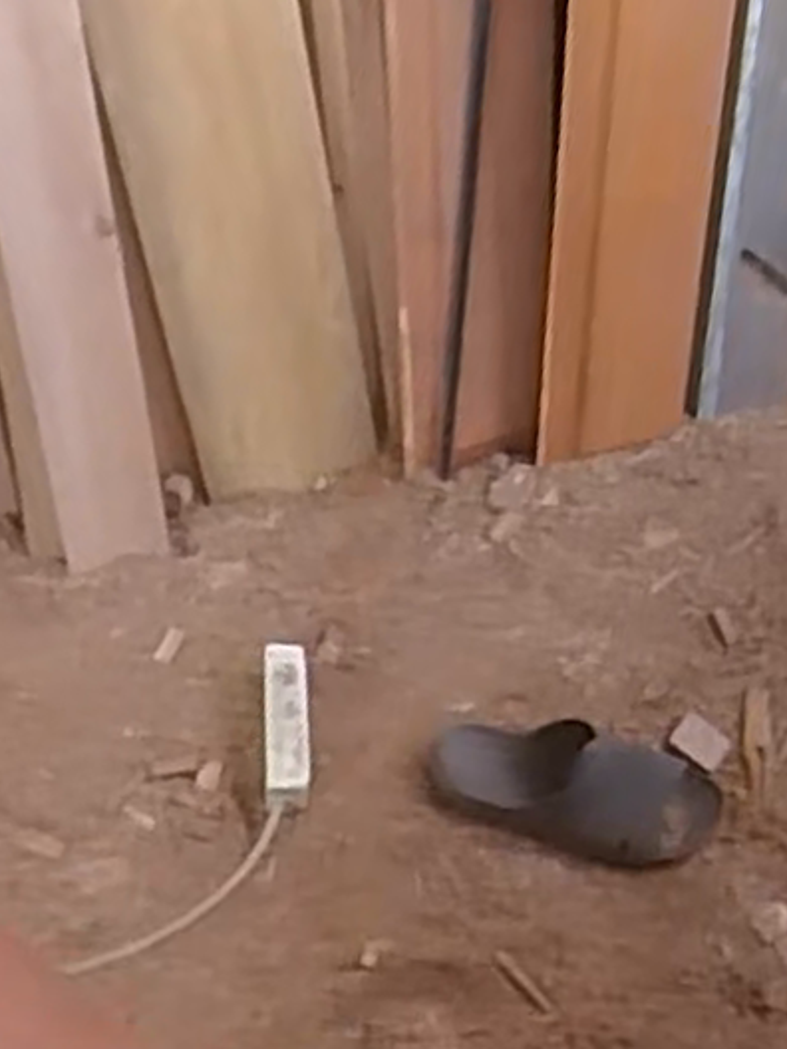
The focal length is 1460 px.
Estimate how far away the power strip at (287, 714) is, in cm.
137.1
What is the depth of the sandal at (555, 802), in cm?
138.3
